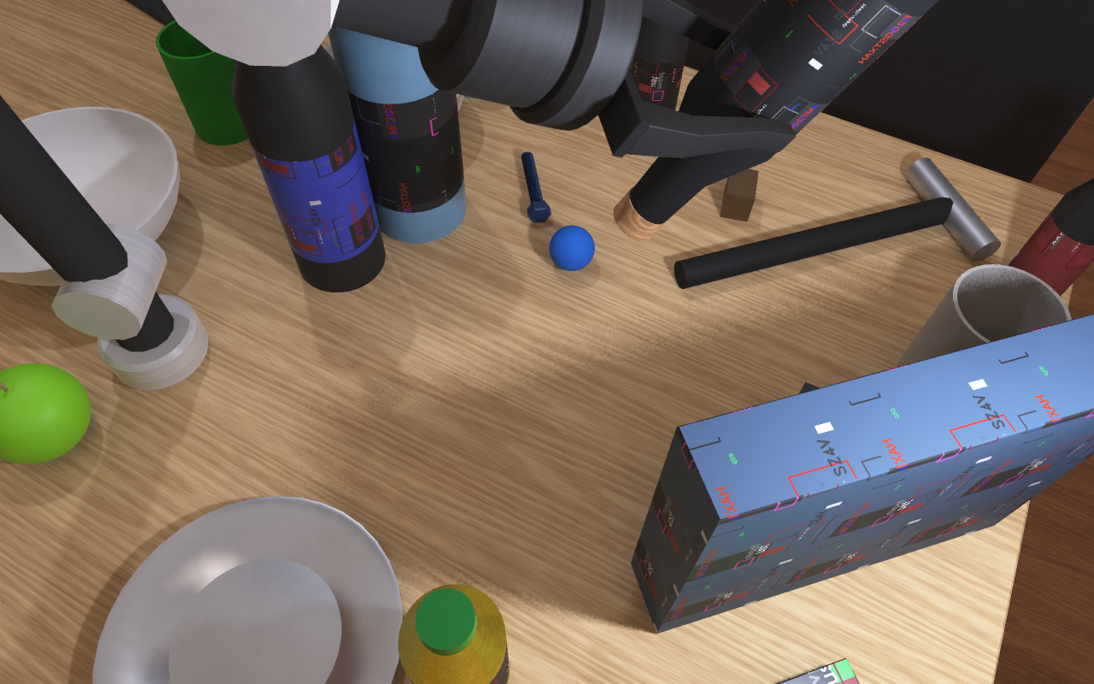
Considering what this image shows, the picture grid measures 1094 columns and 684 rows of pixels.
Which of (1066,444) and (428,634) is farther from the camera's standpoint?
(1066,444)

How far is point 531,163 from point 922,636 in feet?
1.656

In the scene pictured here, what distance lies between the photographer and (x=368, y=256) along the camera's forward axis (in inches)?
25.69

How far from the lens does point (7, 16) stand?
876 mm

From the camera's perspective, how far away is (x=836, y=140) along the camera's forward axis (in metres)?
0.787

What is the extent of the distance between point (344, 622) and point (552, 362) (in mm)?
250

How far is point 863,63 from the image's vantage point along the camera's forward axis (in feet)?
1.170

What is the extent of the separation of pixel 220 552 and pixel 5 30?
27.76 inches

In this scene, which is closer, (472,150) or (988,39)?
(472,150)

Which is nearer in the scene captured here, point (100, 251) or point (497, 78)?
point (497, 78)

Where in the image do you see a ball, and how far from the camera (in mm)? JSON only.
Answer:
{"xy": [572, 248], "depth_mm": 654}

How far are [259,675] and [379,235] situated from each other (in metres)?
0.349

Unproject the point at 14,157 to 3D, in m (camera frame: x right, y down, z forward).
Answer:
(-0.303, -0.105, 0.440)

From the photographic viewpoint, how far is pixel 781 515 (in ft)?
1.204

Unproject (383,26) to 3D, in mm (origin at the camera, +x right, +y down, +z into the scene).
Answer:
(-60, -115, 283)

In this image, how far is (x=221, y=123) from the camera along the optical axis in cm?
74.4

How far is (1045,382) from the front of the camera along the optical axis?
38.8cm

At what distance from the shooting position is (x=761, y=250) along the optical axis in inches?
26.37
